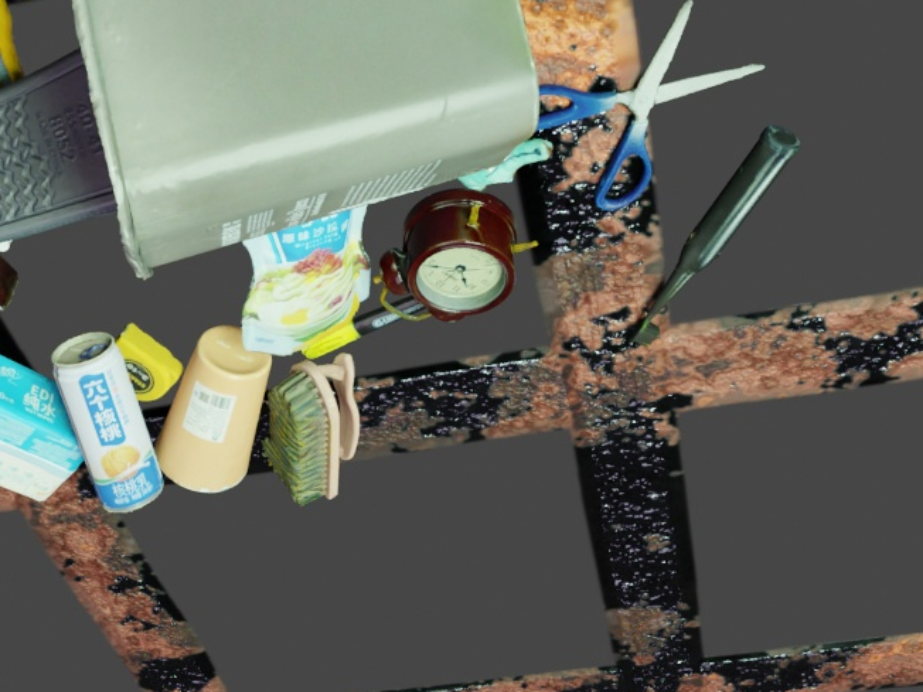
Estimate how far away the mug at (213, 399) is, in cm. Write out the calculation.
Edge pixels: (233, 325), (192, 491)
Physical size across the line of sight ~ 13.5 cm
Apparent size = sqrt((233 - 192)**2 + (491 - 325)**2) = 171 px
Focal length ~ 1300 px
Depth = focal length * physical size / apparent size = 1300 * 13.5 / 171 = 102.6 cm
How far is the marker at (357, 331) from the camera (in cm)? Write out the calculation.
Edge pixels: (299, 352), (424, 306)
Physical size across the line of sight ~ 10.2 cm
Apparent size = sqrt((424 - 299)**2 + (352 - 306)**2) = 133 px
Depth = focal length * physical size / apparent size = 1300 * 10.2 / 133 = 99.7 cm
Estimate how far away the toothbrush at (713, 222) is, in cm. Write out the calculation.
Edge pixels: (787, 131), (635, 346)
Physical size across the line of sight ~ 18.8 cm
Apparent size = sqrt((787 - 635)**2 + (346 - 131)**2) = 263 px
Depth = focal length * physical size / apparent size = 1300 * 18.8 / 263 = 92.9 cm
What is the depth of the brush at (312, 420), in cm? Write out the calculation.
Edge pixels: (309, 360), (309, 504)
Physical size across the line of sight ~ 11.5 cm
Apparent size = 504 - 360 = 144 px
Depth = focal length * physical size / apparent size = 1300 * 11.5 / 144 = 103.8 cm
